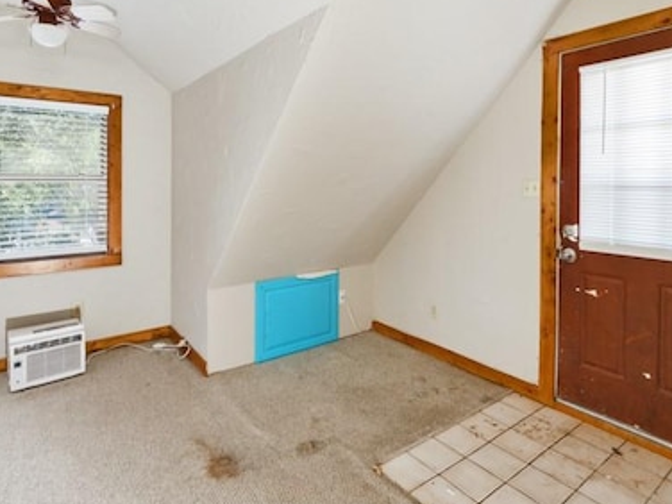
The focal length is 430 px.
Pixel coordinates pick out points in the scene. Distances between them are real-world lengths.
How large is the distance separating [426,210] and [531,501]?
2014mm

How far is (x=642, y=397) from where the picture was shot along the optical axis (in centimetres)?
233

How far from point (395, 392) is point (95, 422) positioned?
178 centimetres

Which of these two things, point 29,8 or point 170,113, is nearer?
point 29,8

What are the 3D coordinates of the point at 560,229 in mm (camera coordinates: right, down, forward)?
(1309, -145, 2534)

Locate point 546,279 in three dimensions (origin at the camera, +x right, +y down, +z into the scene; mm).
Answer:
(1256, 149, 2625)

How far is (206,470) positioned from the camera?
215 centimetres

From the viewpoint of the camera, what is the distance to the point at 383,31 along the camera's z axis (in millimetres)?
1955

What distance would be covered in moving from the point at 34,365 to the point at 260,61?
7.94 feet

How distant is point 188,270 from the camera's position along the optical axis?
3400mm

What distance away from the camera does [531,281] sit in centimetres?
272

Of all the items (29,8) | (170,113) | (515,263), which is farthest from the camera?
(170,113)

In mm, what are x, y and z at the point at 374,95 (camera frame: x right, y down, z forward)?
(206, -846, 2253)

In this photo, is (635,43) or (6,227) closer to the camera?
(635,43)

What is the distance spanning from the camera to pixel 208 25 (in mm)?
2362

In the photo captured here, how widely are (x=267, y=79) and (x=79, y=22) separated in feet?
3.31

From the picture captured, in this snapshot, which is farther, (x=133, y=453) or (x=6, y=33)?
(x=6, y=33)

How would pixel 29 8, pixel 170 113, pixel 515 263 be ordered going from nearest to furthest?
1. pixel 29 8
2. pixel 515 263
3. pixel 170 113

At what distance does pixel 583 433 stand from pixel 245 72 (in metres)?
2.73

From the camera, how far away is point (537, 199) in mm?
2617

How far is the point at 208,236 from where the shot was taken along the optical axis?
3.01 m

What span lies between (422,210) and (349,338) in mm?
1285

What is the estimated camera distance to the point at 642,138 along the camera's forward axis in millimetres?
2146
